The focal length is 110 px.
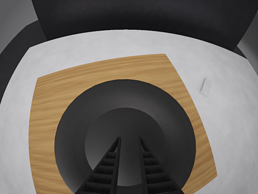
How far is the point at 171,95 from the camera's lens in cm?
20.4

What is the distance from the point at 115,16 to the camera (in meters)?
0.396

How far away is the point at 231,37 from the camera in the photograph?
0.422m

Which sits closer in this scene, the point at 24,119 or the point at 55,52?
the point at 24,119

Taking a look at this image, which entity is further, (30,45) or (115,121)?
(30,45)

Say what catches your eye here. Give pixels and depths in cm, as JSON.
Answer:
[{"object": "plate", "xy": [128, 121], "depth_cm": 17.1}]

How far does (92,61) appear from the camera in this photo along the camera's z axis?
24.0 cm

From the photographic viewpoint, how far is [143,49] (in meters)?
0.271

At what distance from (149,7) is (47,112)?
0.539 meters

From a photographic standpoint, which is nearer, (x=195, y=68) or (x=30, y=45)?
(x=195, y=68)

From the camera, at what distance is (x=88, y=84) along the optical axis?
207 mm

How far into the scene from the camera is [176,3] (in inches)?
12.93

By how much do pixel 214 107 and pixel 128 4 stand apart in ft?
1.629

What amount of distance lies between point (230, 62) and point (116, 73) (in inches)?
19.22

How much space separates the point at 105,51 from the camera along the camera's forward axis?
10.24 inches

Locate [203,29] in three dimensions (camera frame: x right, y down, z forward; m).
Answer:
(0.435, -0.392, 0.432)

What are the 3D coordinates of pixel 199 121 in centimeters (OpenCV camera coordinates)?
(14.0, 4.9, 17.9)

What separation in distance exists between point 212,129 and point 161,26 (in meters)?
0.512
